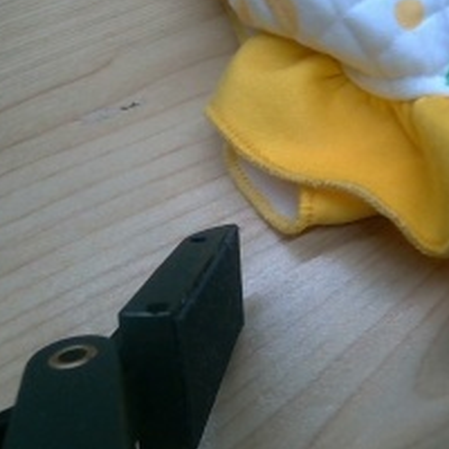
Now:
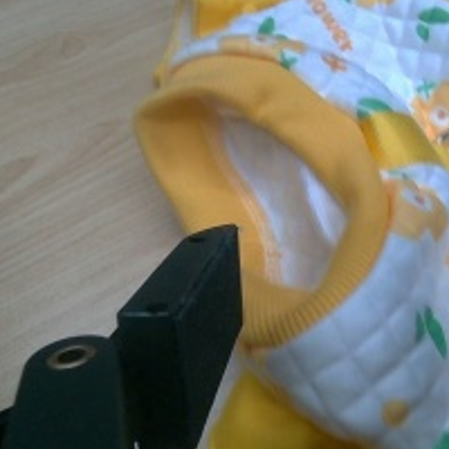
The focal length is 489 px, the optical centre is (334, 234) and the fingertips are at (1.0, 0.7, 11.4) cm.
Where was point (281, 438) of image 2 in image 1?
[280, 79]
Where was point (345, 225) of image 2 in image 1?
out of view
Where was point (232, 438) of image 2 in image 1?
[232, 91]
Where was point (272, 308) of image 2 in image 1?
out of view
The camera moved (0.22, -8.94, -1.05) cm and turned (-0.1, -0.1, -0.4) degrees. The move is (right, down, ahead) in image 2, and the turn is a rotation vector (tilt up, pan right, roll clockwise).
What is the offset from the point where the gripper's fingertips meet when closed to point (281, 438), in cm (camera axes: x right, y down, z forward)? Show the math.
Match in image 1: (280, 79)
Lens distortion: small
Corrected for the turn = (280, 79) rotated by (0.1, 0.1, 0.4) degrees = (282, 78)
Disparity in y = 78 - 438 = -360 px
Pixels from centre = 78 - 234 = -156 px
Depth = (focal length * move down - pixels from centre * move ahead) / disparity = (489 * (-8.94) - (-156) * (-1.05)) / (-360) = (-4371.66 - 163.8) / (-360) = -4535.46 / (-360) = 12.6 cm
Right of the camera = (x - centre x) * depth / focal length = (281 - 334) * 12.6 / 489 = -1.4 cm
Down from the camera = (y - centre y) * depth / focal length = (438 - 234) * 12.6 / 489 = 5.3 cm
From the fingertips = (right, down, depth) - fingertips = (-1.4, 5.3, 12.6) - (1.0, 0.7, 11.4) = (-2.4, 4.6, 1.2) cm
Is that point where the fingertips would close? no
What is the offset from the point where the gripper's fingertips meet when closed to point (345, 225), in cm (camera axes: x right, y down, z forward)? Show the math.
Match in image 1: out of view, so can't triangulate
Depth ≈ 11.9 cm
Right of the camera = (x - centre x) * depth / focal length = (345 - 334) * 11.9 / 489 = 0.3 cm
Down from the camera = (y - centre y) * depth / focal length = (225 - 234) * 11.9 / 489 = -0.2 cm
From the fingertips = (right, down, depth) - fingertips = (0.3, -0.2, 11.9) - (1.0, 0.7, 11.4) = (-0.7, -0.9, 0.5) cm
Is that point where the fingertips would close? maybe
